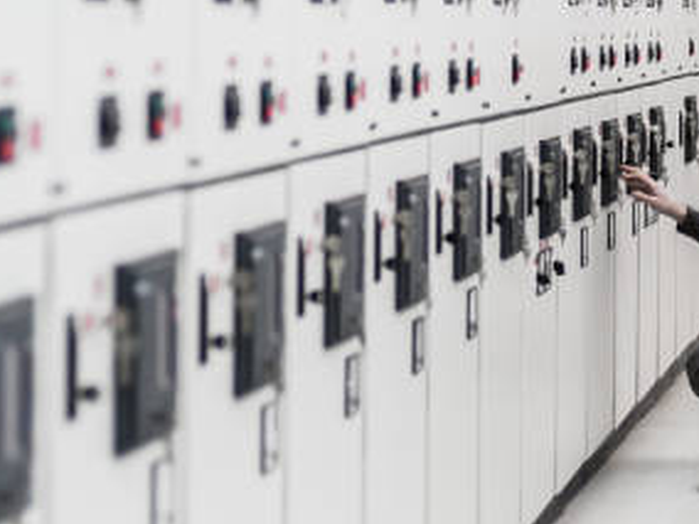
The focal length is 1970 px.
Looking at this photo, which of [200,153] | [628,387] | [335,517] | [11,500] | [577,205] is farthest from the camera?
[628,387]

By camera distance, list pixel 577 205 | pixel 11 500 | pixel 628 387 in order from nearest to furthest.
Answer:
1. pixel 11 500
2. pixel 577 205
3. pixel 628 387

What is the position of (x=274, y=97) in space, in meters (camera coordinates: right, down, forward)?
(-0.13, -0.29, 3.45)

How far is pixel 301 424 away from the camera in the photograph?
146 inches

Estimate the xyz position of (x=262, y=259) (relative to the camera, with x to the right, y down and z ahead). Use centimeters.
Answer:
(-15, 0, 334)

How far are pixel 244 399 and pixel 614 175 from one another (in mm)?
3654

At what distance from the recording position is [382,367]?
4227mm

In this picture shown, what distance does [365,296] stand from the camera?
161 inches

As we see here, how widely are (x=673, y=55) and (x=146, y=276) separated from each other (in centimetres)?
552

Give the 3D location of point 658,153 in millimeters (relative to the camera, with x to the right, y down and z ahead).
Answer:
(1197, -420, 7646)

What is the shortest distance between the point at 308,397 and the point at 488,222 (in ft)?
5.02

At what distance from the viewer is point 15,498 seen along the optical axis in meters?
2.50

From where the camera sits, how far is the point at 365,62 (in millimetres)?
3969

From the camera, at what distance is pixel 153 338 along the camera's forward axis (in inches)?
115

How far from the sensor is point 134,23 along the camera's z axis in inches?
112

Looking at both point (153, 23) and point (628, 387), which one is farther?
point (628, 387)

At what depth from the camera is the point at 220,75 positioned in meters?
3.19

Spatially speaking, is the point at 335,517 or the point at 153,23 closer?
the point at 153,23

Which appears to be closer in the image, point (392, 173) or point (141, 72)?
point (141, 72)

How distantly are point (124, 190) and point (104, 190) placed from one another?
7 cm

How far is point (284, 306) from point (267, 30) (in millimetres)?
500

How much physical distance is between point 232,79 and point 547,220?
270cm

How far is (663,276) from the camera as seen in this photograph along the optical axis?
8.09 m
